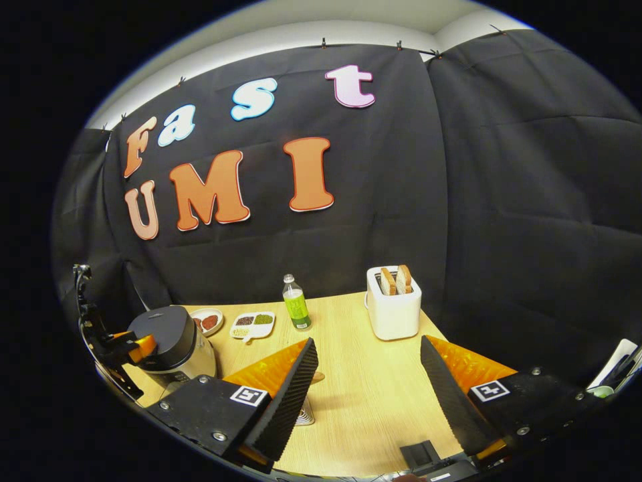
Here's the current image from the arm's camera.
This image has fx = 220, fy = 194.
lens-to-spot at (319,264) distance:
88cm
the green bottle located at (295,312) depth (from camera):
63cm
which farther the wooden table located at (363,374) vs the white toaster located at (393,312):
The white toaster
